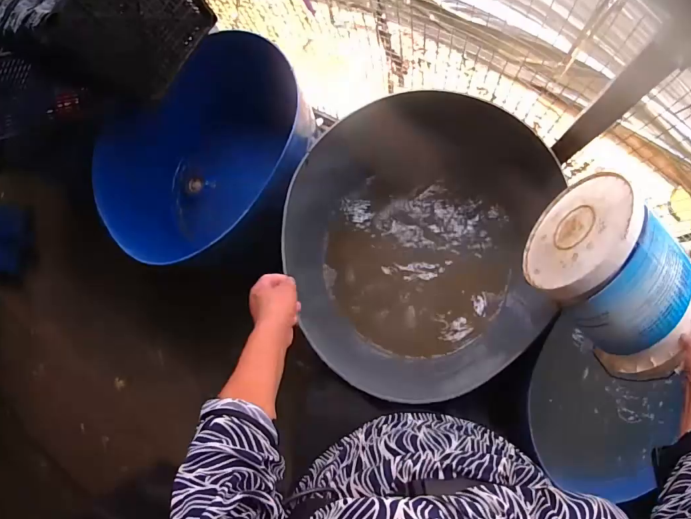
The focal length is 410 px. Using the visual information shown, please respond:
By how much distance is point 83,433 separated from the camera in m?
1.205

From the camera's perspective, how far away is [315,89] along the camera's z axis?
3.936ft

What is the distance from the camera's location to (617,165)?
1.649m

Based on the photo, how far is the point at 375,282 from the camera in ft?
3.594

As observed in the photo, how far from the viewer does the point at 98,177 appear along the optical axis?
902 mm

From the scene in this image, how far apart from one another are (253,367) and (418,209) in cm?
77.8

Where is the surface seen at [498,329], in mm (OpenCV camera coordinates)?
(403, 180, 1010)

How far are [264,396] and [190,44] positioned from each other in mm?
886

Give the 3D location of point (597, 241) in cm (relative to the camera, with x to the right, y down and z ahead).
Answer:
(34.3, -3.4, 48.4)

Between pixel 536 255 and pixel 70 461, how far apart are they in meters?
1.751

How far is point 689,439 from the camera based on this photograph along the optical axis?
12.51 inches

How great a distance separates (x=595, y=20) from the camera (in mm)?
1000

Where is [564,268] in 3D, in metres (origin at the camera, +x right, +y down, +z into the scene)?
(0.309, 0.007, 0.519)

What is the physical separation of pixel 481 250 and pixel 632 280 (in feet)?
2.019

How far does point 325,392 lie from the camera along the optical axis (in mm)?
706

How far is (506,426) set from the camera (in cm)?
67.7
